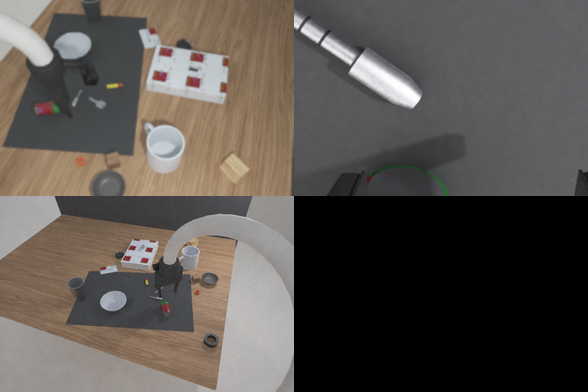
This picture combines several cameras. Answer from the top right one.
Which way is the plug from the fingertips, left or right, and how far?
Left: 3.7 cm.
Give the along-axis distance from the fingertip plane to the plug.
Approx. 2.9 cm.
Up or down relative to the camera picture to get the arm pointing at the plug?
Up.
